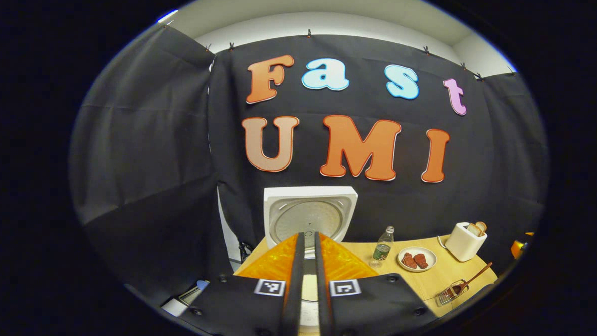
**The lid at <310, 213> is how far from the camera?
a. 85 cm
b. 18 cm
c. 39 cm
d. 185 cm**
c. 39 cm

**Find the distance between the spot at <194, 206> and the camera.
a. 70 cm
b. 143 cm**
a. 70 cm

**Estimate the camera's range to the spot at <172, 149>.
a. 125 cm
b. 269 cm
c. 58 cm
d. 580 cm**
c. 58 cm

